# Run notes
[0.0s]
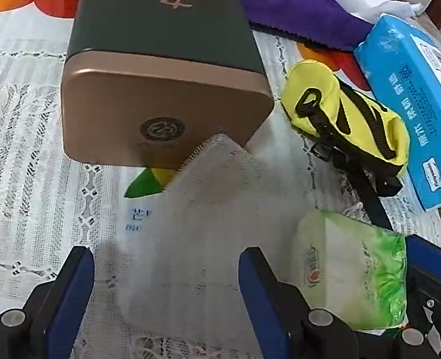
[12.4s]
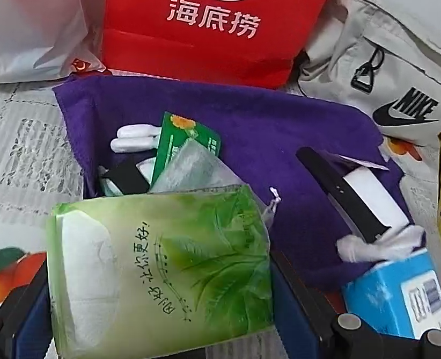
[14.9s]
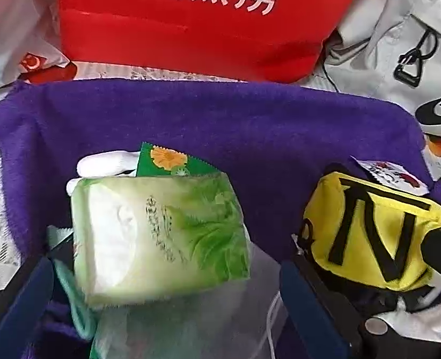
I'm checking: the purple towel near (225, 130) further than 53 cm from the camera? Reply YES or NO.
NO
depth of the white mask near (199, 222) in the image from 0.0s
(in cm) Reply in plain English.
Somewhere near 15.3 cm.
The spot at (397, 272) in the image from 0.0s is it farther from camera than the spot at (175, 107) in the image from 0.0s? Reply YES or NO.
YES
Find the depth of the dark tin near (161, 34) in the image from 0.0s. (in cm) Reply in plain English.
Its depth is about 11.2 cm.
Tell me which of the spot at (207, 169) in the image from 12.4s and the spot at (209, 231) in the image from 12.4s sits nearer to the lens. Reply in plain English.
Pretty sure it's the spot at (209, 231) in the image from 12.4s.
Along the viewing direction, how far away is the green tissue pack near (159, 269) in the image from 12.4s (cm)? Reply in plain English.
Approximately 9.8 cm.
